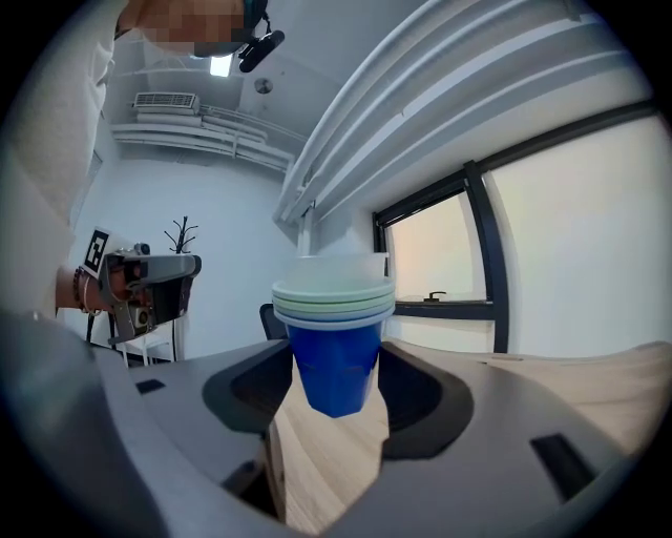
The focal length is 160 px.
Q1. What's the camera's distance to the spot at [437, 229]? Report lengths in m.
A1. 1.020 m

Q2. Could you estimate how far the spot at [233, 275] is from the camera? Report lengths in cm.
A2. 166.0 cm

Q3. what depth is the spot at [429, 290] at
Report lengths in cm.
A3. 103.4 cm

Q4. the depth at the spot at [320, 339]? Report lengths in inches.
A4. 2.6 in

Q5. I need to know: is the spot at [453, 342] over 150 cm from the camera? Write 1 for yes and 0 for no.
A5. 0

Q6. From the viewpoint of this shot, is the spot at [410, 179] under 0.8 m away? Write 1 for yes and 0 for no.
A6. 0

